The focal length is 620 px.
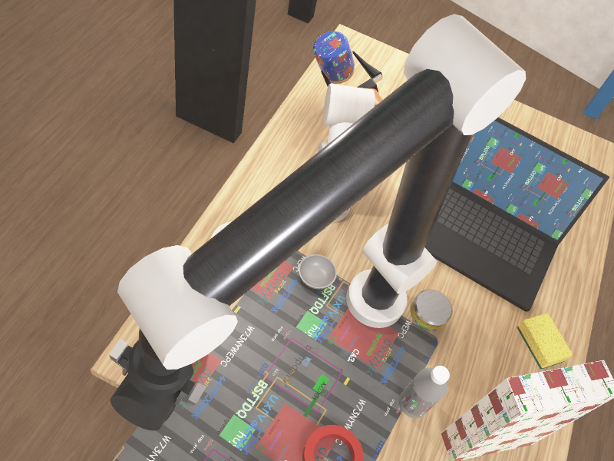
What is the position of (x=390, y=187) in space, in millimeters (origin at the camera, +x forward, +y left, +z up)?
(1521, -204, 105)

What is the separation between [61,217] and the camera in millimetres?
2185

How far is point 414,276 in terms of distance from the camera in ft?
3.737

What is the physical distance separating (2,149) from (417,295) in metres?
1.739

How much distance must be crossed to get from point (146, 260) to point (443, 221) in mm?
935

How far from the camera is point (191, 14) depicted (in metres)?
2.084

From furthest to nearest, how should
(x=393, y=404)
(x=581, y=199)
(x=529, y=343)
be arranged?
(x=581, y=199), (x=529, y=343), (x=393, y=404)

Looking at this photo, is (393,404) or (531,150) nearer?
(393,404)

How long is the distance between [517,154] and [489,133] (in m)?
0.081

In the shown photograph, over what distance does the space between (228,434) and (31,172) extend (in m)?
1.542

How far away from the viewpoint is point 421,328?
4.328ft

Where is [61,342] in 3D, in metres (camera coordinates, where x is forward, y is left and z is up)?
(1.941, 0.769, -0.350)

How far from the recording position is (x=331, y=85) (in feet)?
4.192

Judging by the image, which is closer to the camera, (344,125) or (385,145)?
(385,145)

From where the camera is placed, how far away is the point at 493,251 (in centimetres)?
144.7

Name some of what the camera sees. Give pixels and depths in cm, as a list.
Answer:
- sponge [544,340]: 130.9 cm
- bowl [317,271]: 135.0 cm
- jar [335,57]: 147.5 cm
- can [431,310]: 130.7 cm

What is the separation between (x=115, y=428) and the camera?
182.6cm

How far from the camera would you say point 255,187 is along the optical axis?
1.454 metres
